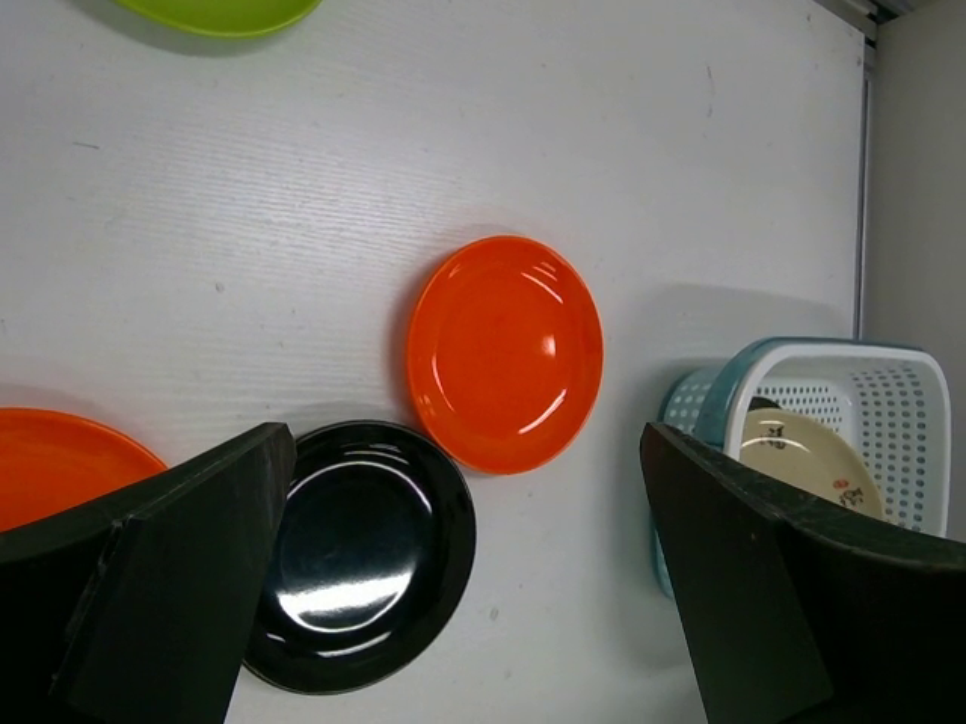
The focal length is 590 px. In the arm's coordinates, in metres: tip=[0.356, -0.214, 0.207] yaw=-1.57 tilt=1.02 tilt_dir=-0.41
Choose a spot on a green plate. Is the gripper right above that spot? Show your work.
Green plate: at (192, 21)
Going straight down, the gripper lands at: (276, 404)
Gap right in the image ≈ -0.042 m
Gap up in the image ≈ 0.183 m
Image right, in the arm's axes = (cos(yaw), sin(yaw)) = (cos(-1.57), sin(-1.57)) = (0.001, -1.000)
Image up, in the arm's axes = (-sin(yaw), cos(yaw)) = (1.000, 0.001)
Move = gap right · image right + gap up · image up = -0.042 · (0.001, -1.000) + 0.183 · (1.000, 0.001) = (0.183, 0.042) m
Target = tip + move = (0.356, -0.214) + (0.183, 0.042) = (0.539, -0.172) m
Distance to move = √(0.183² + 0.042²) = 0.188 m
Lined up (within 0.02 m)? 0.188 ≥ 0.02, so no
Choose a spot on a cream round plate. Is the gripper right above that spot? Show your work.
Cream round plate: at (787, 445)
Going straight down, the gripper lands at: (276, 404)
Gap right in the image ≈ 0.414 m
Gap up in the image ≈ -0.049 m
Image right, in the arm's axes = (cos(yaw), sin(yaw)) = (cos(-1.57), sin(-1.57)) = (0.001, -1.000)
Image up, in the arm's axes = (-sin(yaw), cos(yaw)) = (1.000, 0.001)
Move = gap right · image right + gap up · image up = 0.414 · (0.001, -1.000) + (-0.049) · (1.000, 0.001) = (-0.049, -0.414) m
Target = tip + move = (0.356, -0.214) + (-0.049, -0.414) = (0.307, -0.628) m
Distance to move = √((-0.049)² + (-0.414)²) = 0.417 m
Lined up (within 0.02 m)? 0.417 ≥ 0.02, so no
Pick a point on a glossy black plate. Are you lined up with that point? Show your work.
Glossy black plate: at (367, 576)
Going straight down, the gripper lands at: (276, 404)
Gap right in the image ≈ 0.049 m
Gap up in the image ≈ -0.100 m
Image right, in the arm's axes = (cos(yaw), sin(yaw)) = (cos(-1.57), sin(-1.57)) = (0.001, -1.000)
Image up, in the arm's axes = (-sin(yaw), cos(yaw)) = (1.000, 0.001)
Move = gap right · image right + gap up · image up = 0.049 · (0.001, -1.000) + (-0.100) · (1.000, 0.001) = (-0.100, -0.049) m
Target = tip + move = (0.356, -0.214) + (-0.100, -0.049) = (0.256, -0.263) m
Distance to move = √((-0.100)² + (-0.049)²) = 0.111 m
Lined up (within 0.02 m)? 0.111 ≥ 0.02, so no
